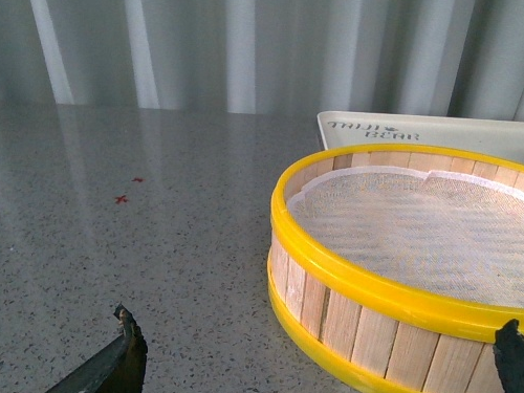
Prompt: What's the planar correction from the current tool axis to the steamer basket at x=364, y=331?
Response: right 31 millimeters, down 61 millimeters

